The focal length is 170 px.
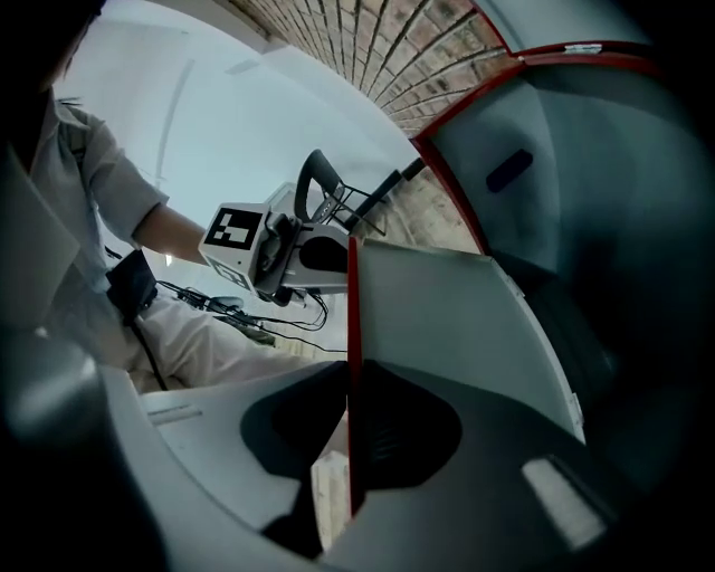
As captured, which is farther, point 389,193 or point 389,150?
point 389,193

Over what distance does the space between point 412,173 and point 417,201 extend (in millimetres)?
368

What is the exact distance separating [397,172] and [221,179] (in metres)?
1.601

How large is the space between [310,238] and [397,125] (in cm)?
125.7

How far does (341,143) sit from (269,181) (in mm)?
695

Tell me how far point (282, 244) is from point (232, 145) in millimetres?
1639

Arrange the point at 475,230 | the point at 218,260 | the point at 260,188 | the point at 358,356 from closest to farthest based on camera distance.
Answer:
the point at 358,356
the point at 218,260
the point at 475,230
the point at 260,188

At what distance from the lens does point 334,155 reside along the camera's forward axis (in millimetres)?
1167

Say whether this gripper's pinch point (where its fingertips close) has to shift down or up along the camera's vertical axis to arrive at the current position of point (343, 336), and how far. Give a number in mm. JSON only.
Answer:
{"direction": "down", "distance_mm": 289}

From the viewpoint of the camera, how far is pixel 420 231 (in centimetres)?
86.4

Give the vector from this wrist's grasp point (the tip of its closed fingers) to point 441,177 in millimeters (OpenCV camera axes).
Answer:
(97, -163, 45)

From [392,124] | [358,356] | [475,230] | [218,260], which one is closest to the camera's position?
[358,356]

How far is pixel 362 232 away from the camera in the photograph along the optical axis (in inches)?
57.40

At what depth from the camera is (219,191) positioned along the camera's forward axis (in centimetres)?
125.4

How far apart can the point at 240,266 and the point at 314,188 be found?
1500 mm

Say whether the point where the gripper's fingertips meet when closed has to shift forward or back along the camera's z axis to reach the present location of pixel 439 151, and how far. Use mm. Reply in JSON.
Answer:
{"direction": "forward", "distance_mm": 25}

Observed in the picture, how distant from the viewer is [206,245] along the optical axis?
0.136m

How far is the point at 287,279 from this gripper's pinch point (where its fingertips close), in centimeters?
11.0

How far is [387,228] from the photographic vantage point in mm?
1165

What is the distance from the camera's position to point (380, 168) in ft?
4.117

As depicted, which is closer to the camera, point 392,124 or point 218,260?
point 218,260

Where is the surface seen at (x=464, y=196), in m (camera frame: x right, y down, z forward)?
(0.124, -0.098, 0.164)

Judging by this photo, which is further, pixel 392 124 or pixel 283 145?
pixel 283 145

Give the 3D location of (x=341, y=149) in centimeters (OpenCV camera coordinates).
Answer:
(-12.5, -102.6, 112.3)

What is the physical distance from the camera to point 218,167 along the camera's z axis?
108.1 cm

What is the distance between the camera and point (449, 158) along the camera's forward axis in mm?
136

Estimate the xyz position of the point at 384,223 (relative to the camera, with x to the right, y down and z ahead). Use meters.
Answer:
(0.207, -0.423, 1.222)
